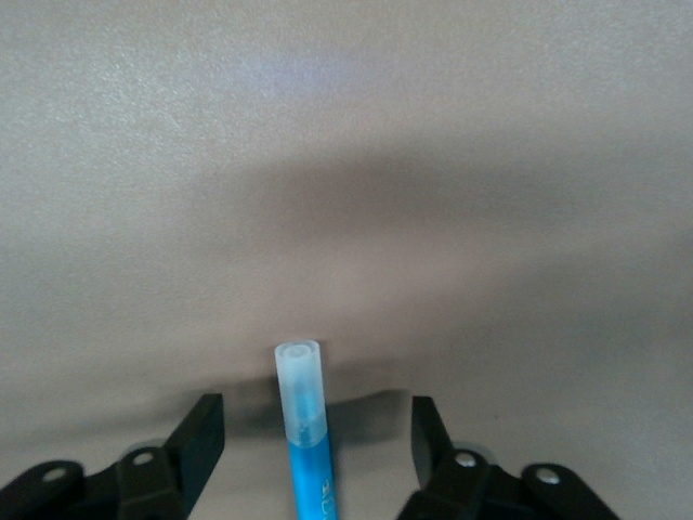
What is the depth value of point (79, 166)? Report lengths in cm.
I'd estimate 13.4cm.

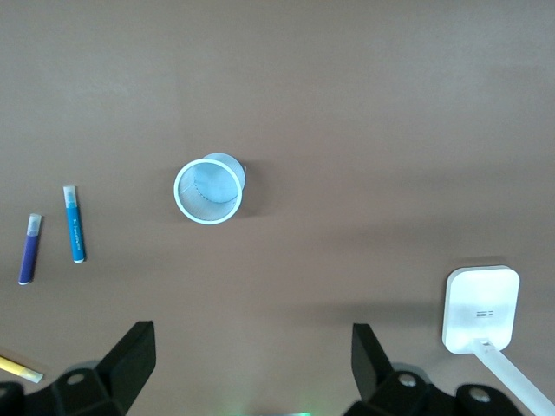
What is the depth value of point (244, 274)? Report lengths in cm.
I'd estimate 58.3cm.

